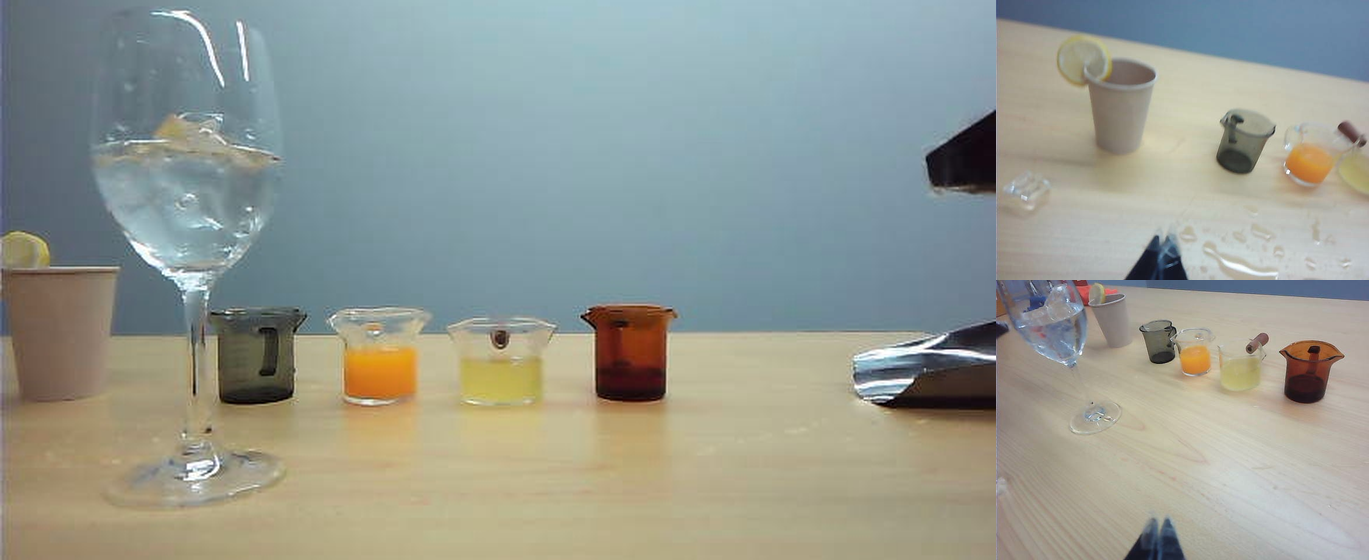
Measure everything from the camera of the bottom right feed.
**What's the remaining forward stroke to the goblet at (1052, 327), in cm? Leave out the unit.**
22.0

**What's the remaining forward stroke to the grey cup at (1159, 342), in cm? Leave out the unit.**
40.2

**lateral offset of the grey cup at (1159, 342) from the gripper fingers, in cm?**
left: 4.6

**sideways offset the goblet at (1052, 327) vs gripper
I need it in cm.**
left: 13.4

